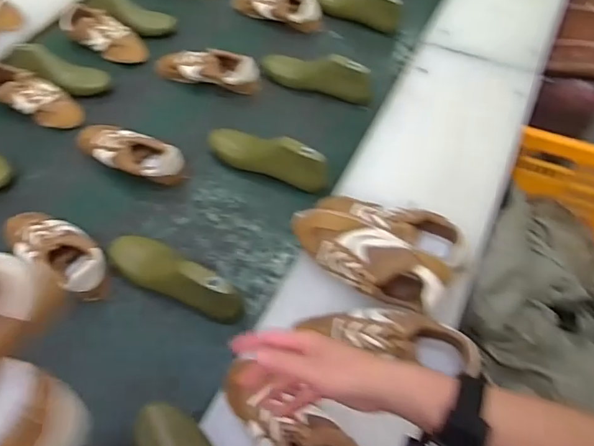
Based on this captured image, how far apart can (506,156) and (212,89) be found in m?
0.621

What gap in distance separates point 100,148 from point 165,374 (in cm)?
43.2

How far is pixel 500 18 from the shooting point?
108.8 centimetres

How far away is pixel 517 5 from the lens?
3.616 ft

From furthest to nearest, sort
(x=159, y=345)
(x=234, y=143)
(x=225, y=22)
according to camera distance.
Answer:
(x=225, y=22), (x=234, y=143), (x=159, y=345)

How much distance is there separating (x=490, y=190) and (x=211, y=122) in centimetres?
57.9

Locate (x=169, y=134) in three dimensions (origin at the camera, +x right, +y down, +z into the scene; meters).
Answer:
(-0.284, -0.198, 1.050)

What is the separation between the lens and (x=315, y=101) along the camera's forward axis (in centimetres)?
101.6

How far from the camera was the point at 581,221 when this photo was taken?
3.885 ft

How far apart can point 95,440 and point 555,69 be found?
56.26 inches

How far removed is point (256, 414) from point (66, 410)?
0.859ft

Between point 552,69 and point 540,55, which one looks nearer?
point 540,55

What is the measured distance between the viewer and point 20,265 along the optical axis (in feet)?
1.162

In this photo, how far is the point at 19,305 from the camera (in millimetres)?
348

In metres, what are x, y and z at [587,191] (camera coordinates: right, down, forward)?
(0.651, -0.074, 1.130)

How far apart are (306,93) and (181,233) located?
16.22 inches

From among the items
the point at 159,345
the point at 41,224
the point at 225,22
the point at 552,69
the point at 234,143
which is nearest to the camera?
the point at 159,345

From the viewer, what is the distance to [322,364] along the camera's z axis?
1.415 feet

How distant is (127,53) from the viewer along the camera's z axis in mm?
1082

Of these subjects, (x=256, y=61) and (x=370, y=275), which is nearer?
(x=370, y=275)

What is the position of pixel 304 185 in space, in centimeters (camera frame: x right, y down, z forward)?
(1.1, -6.7, 85.0)

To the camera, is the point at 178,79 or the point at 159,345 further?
the point at 178,79

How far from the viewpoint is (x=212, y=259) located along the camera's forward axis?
2.765 feet
